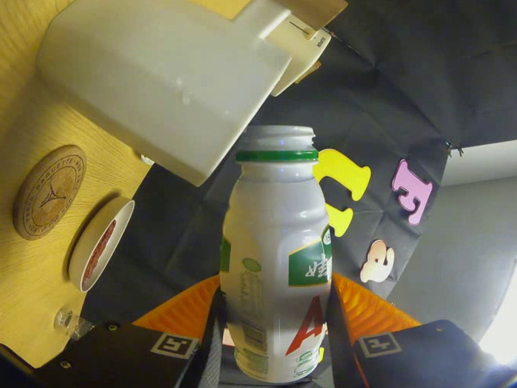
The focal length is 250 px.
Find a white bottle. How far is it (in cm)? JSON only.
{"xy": [274, 258], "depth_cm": 9.8}
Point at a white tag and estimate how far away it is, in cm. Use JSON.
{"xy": [305, 48], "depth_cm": 47.8}
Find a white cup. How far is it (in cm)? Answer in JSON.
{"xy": [153, 74], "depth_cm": 7.7}
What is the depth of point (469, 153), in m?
2.218
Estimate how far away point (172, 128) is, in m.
0.089
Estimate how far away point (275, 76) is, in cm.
9.9
